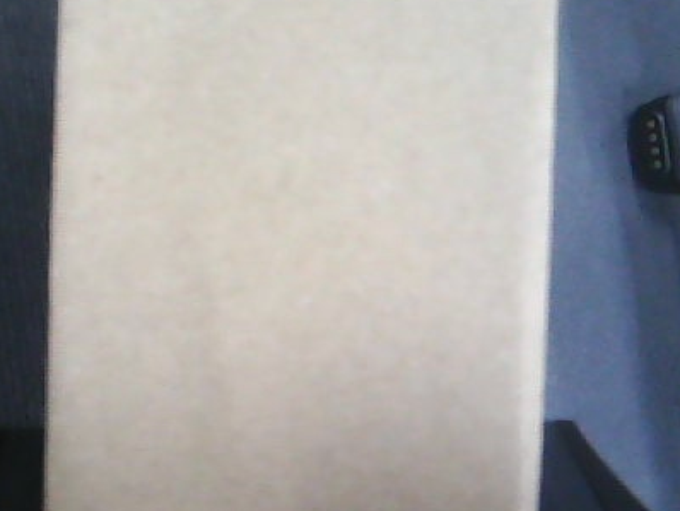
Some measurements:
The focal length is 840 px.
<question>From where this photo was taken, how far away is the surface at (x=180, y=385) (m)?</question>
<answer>0.075 m</answer>
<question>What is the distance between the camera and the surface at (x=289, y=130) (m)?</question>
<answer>0.075 m</answer>
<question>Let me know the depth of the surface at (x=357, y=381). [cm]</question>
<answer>7.4 cm</answer>
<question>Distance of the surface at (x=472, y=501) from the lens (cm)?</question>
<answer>7.4 cm</answer>
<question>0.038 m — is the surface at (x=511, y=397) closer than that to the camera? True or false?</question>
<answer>false</answer>
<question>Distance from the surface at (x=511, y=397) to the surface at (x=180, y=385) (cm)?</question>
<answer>2.9 cm</answer>
